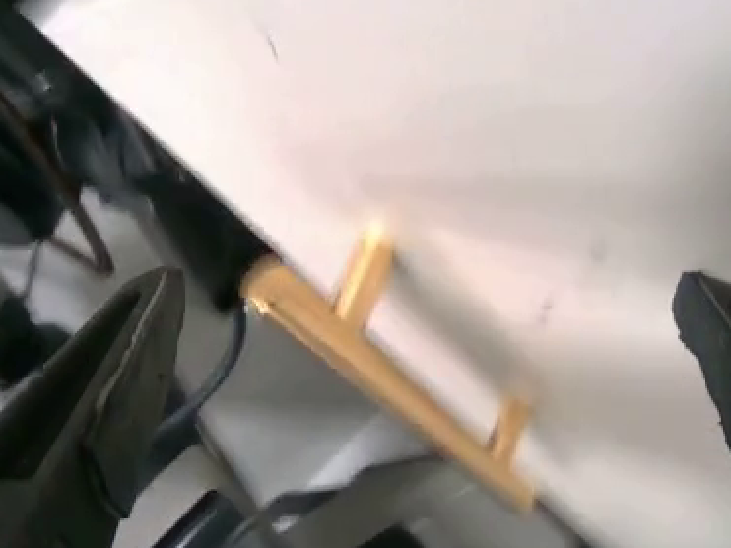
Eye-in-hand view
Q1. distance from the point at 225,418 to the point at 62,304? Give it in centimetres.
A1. roughly 26.2 cm

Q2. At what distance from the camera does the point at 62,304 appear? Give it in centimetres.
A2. 70.9 cm or so.

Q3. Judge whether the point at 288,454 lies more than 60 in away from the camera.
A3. no

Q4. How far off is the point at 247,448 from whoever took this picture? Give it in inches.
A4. Estimated at 35.2 in.

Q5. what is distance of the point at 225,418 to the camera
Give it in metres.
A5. It's roughly 0.862 m from the lens.

